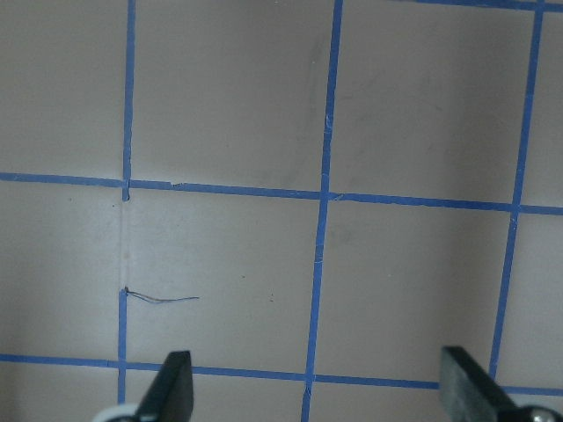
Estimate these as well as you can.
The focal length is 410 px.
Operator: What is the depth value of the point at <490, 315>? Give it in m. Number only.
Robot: 0.523
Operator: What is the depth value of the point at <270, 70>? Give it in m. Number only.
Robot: 0.489
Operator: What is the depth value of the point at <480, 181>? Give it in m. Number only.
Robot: 0.503
